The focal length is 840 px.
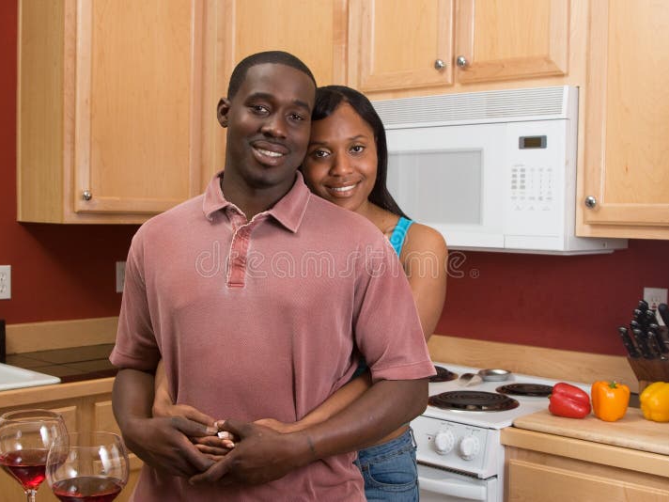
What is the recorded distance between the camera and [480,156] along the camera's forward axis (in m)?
2.50

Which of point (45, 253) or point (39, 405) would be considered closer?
point (39, 405)

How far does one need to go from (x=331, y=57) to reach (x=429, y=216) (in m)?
0.67

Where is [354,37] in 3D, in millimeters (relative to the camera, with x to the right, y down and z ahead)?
(67, -704, 2773)

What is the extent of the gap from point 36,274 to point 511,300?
67.7 inches

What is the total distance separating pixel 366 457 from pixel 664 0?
147 centimetres

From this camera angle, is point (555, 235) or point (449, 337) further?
point (449, 337)

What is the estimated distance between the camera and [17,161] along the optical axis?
2.96 metres

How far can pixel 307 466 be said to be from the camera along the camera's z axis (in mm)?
1159

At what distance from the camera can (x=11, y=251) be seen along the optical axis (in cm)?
300

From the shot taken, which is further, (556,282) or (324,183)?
(556,282)

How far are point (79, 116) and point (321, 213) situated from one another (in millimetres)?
1811

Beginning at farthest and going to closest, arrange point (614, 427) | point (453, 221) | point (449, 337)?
point (449, 337)
point (453, 221)
point (614, 427)

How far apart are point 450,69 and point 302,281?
1619mm

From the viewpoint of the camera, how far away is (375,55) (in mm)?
2730

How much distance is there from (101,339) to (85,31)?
1.19 m

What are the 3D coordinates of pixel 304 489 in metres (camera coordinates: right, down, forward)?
(-0.04, 0.33, 1.16)

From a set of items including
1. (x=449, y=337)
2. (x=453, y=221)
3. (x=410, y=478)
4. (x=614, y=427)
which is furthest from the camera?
(x=449, y=337)

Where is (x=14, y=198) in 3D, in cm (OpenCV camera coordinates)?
(-113, -18, 298)

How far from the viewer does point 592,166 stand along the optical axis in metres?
2.33

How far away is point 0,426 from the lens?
1.06m

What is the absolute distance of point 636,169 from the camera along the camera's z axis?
7.42 feet

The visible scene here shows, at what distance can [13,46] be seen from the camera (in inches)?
116
